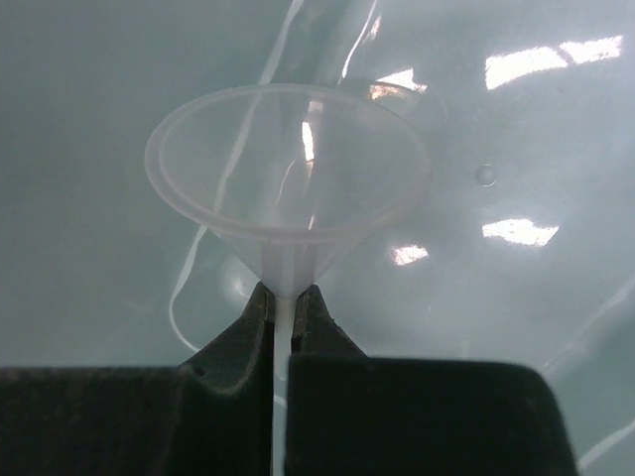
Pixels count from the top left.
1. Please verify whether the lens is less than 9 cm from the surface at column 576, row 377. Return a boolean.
false
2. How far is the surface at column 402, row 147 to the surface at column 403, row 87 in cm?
2.4
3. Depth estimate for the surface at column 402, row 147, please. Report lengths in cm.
17.8
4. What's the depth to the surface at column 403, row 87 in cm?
17.4
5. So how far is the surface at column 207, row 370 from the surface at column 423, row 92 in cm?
14.2
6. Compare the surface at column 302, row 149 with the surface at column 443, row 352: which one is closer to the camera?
surface at column 302, row 149
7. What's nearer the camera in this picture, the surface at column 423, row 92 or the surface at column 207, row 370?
surface at column 207, row 370
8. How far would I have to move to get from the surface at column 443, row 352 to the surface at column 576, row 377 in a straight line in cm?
6.0
